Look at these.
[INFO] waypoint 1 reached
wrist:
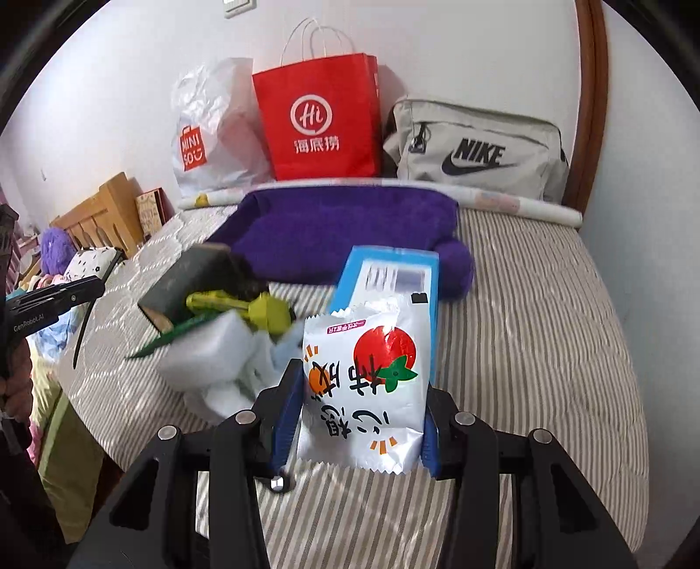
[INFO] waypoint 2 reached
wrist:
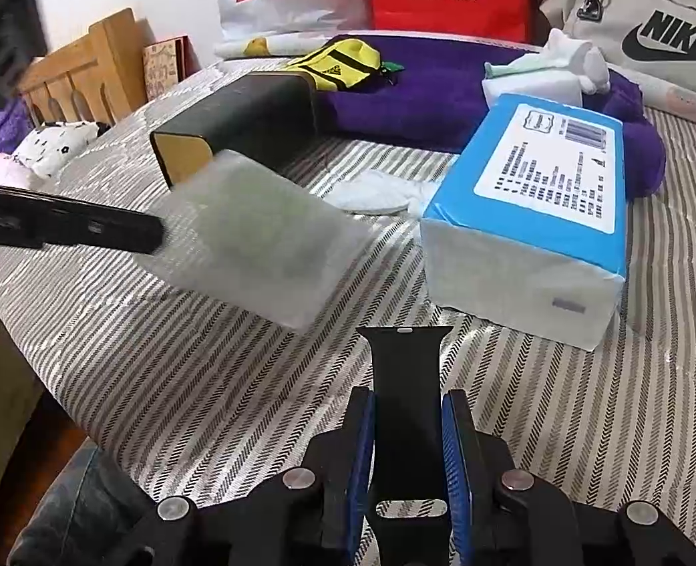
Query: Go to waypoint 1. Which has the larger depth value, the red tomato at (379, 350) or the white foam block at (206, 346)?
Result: the white foam block
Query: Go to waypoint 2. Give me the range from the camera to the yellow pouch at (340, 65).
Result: about 15.6 inches
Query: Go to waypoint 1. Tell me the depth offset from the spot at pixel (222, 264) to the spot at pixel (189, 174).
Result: about 7.8 inches
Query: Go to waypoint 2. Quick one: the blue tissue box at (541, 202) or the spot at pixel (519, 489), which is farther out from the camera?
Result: the blue tissue box at (541, 202)
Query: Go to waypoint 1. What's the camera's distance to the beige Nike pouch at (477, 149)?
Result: about 14.9 inches
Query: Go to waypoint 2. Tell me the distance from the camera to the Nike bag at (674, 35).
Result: about 11.7 inches
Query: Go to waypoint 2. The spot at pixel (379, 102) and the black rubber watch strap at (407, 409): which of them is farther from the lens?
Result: the spot at pixel (379, 102)
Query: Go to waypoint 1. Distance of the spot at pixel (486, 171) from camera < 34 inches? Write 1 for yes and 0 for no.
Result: 1
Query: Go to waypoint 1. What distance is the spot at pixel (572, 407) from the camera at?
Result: about 7.2 inches
